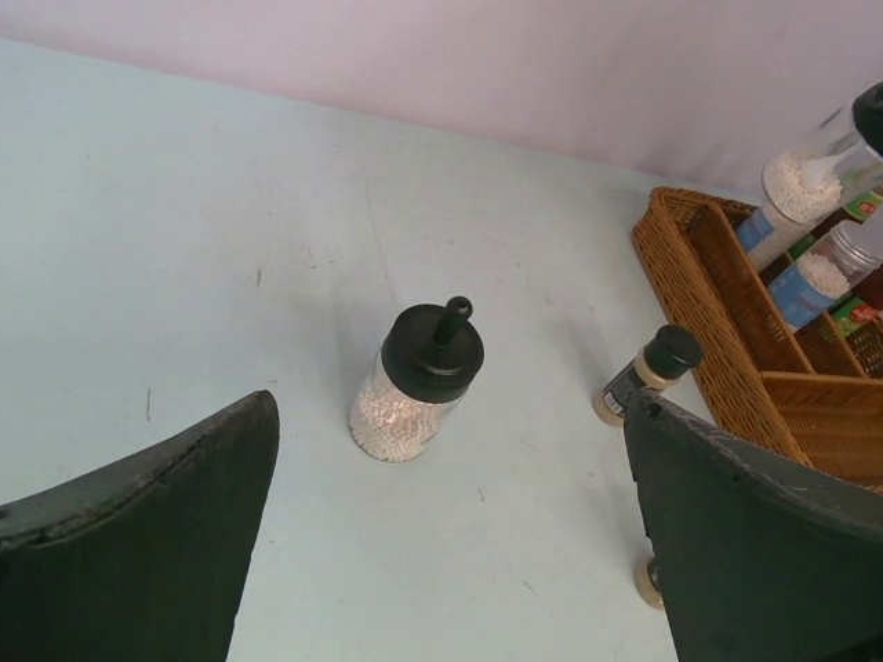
Tell me the along-axis distance from the gripper's tips to the jar seen at (427, 364). [centimeters] 13.0 cm
How much do the fingers need to go left or right to get in line with the jar seen at (427, 364), in centimeters? 1.6 cm left
